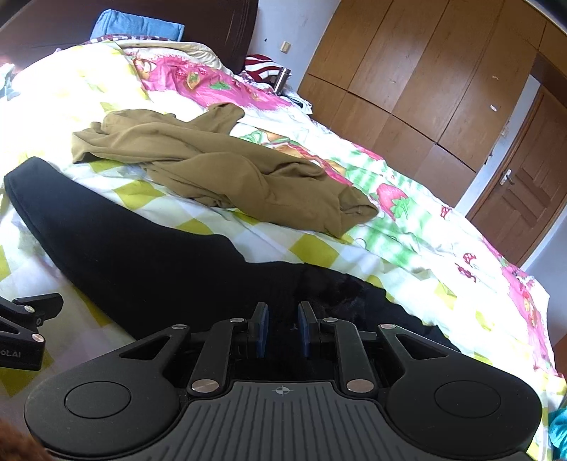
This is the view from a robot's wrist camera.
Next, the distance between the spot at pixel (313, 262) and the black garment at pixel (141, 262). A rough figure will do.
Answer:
Best guess: 20 cm.
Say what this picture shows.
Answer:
The picture shows black and olive-brown clothes lying on a bed with a floral sheet, seen from just above a black gripper.
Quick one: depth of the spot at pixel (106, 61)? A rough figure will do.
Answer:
The depth is 45 cm.
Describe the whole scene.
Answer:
A bed with a colorful floral sheet fills most of the view, with a black garment and an olive-brown garment lying on it. Wooden cabinet doors and a brown door stand in the background. Black gripper parts are visible along the bottom of the view.
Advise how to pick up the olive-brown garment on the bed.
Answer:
Pinch a raised fold of the fabric and lift it gently so the sheet underneath isn't dragged along.
